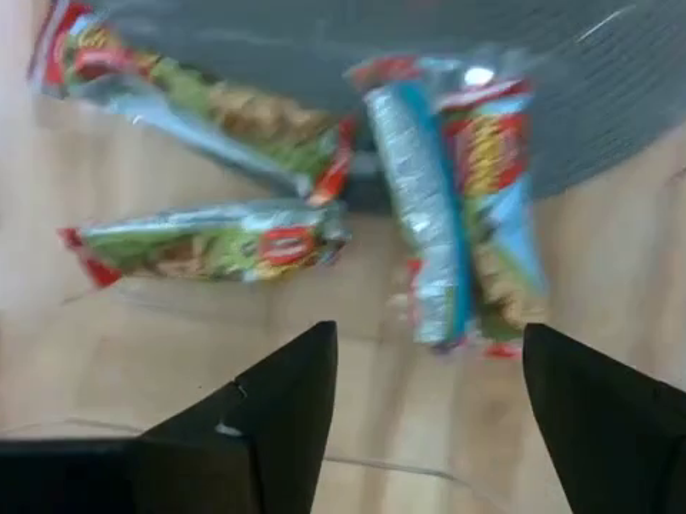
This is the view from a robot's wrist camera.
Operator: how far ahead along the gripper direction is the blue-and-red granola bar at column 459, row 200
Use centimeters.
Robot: 9
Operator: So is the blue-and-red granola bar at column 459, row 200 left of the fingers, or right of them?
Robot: right
